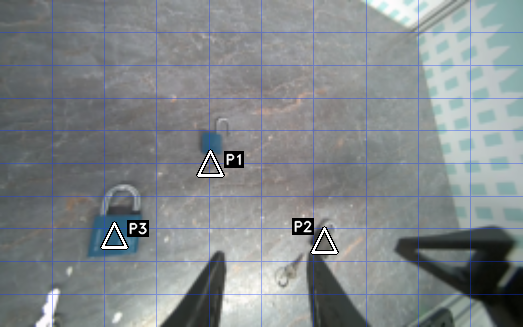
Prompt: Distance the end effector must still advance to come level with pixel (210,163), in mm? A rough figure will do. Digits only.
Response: 147

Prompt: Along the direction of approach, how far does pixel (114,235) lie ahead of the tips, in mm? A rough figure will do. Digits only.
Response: 65

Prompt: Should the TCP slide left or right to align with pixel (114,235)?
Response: left

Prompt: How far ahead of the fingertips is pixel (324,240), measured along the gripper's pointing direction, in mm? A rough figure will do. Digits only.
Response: 135

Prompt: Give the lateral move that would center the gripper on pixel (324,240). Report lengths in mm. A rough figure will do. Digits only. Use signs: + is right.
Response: 94

